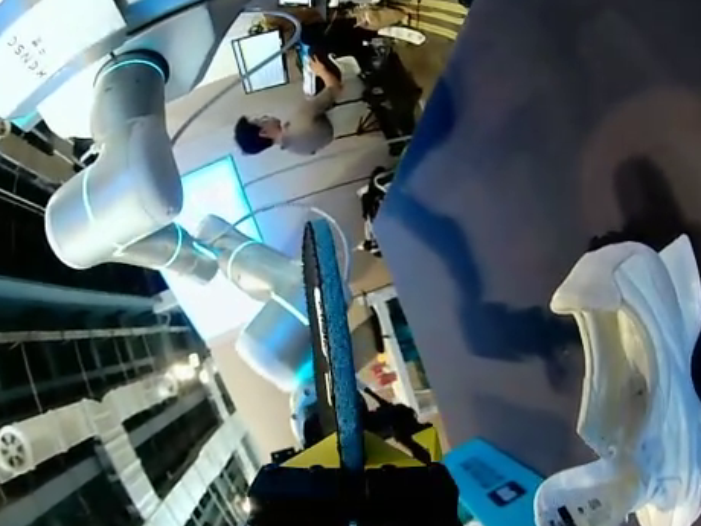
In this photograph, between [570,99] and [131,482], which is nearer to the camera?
[570,99]

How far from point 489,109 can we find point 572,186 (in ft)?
0.453

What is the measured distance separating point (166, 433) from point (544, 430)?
6.240 metres

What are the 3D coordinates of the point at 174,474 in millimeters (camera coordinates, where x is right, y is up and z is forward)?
(-3123, -3525, 4067)

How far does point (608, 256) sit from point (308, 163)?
216.2cm

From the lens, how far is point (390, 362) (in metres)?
1.789

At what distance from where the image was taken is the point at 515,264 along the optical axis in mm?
381

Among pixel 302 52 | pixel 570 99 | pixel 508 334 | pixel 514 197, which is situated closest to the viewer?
pixel 570 99

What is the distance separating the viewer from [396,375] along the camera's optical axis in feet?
5.737

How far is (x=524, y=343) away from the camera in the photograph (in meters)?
0.398

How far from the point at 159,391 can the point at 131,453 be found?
1548 millimetres

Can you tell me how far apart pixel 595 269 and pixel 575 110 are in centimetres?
15.7

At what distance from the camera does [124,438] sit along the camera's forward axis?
331.0 cm

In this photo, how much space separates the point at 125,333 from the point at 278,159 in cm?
492.9

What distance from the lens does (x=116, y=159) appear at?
284mm

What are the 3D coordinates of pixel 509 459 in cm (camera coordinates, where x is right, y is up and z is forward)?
(31.9, -37.8, 49.3)

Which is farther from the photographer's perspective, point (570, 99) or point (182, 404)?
point (182, 404)

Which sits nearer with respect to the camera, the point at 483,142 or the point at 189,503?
the point at 483,142

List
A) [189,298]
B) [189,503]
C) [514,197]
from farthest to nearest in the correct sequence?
[189,503]
[189,298]
[514,197]

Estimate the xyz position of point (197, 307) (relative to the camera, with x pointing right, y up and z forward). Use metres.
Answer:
(-0.945, -0.248, 1.818)

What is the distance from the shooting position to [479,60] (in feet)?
0.985

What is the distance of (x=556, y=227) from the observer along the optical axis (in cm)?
28.7

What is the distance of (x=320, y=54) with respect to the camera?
175.5cm
